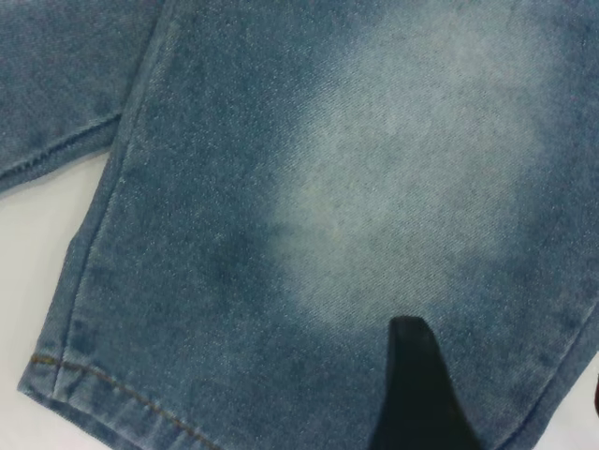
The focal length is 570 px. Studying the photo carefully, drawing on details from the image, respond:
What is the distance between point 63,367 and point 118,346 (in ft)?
0.079

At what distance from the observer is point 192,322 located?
0.246 m

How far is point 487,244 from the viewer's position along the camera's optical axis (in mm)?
250

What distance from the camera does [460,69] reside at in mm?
253

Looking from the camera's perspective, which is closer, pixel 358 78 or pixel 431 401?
pixel 431 401

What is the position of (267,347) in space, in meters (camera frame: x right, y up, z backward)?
(-0.017, -0.050, -0.248)

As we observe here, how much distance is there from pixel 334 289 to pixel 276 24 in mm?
115

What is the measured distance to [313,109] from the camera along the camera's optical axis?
24.6 cm

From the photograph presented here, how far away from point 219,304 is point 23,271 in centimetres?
8.6

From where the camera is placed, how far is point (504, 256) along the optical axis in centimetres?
25.0

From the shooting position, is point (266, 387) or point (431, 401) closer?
point (431, 401)

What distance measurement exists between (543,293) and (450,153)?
0.073 meters

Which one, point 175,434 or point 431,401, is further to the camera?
point 175,434

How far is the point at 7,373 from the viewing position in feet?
0.814

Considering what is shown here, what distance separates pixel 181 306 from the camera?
24.5 cm

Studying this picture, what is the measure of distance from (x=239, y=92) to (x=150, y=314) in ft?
0.333

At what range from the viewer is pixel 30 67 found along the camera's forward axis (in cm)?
24.6

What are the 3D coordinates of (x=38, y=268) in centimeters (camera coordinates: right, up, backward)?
(-11.5, -1.6, -25.0)

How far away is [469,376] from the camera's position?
24.7 cm

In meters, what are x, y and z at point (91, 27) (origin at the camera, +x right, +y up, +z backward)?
(-0.092, 0.087, -0.248)

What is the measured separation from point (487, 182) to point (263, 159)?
0.098 m
